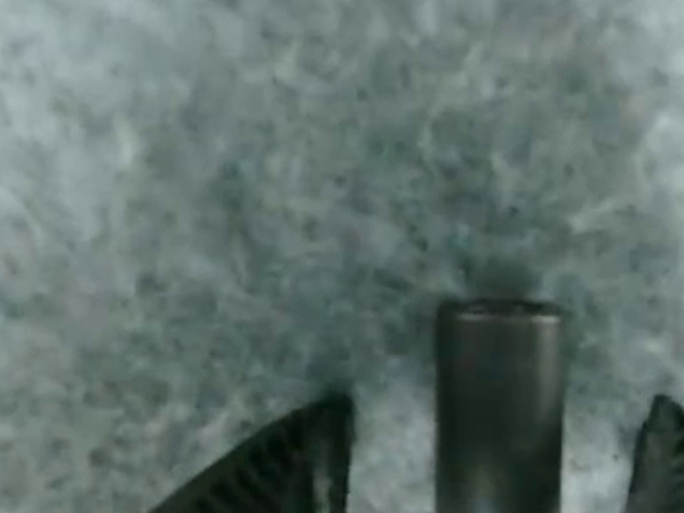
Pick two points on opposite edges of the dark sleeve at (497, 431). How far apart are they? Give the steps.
True span ≈ 1.9 cm
Edges: (438, 431), (563, 432)
Apparent span = √((563 − 438)² + (432 − 431)²) = 125 px
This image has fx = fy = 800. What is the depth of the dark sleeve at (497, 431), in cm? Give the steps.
Distance = focal length × true span / apparent span = 800 × 1.9 / 125 = 12.2 cm
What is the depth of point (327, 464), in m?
0.116
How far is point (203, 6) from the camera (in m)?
0.122
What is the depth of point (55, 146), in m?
0.125
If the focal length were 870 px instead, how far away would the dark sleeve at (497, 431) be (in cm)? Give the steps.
Distance = focal length × true span / apparent span = 870 × 1.9 / 125 = 13.2 cm
